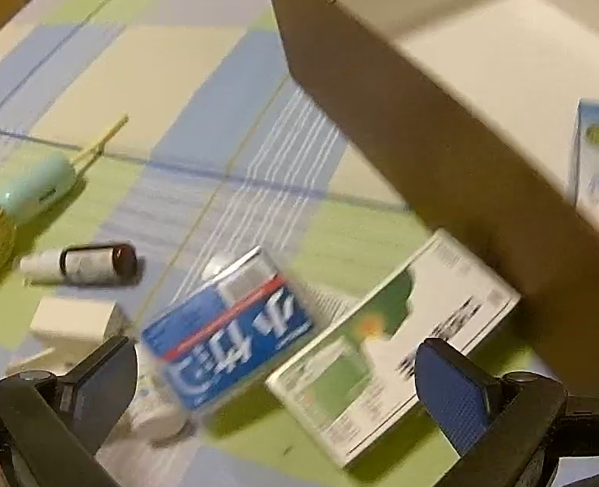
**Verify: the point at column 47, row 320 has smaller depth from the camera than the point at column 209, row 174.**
Yes

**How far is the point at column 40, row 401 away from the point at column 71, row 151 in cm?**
Approximately 41.2cm

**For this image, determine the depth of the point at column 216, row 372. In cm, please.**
Approximately 27.1cm

